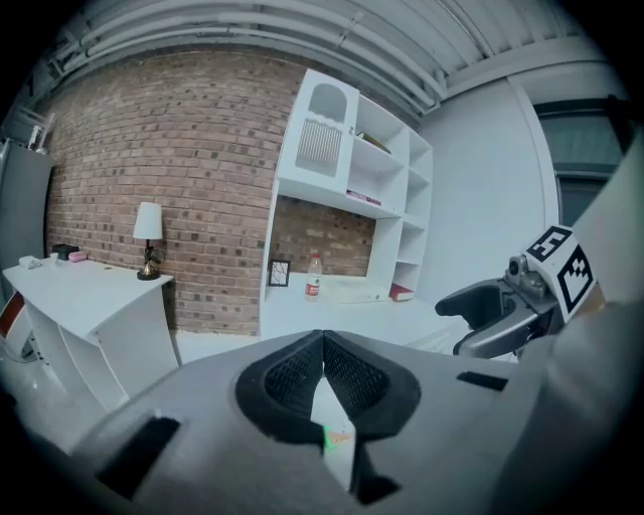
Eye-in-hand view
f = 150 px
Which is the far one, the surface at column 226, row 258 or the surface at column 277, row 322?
the surface at column 226, row 258
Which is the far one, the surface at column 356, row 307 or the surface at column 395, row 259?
the surface at column 395, row 259
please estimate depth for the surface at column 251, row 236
818 mm
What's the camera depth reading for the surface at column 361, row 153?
747 mm
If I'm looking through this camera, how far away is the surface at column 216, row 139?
636 mm
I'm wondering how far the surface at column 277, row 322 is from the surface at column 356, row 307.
398 mm
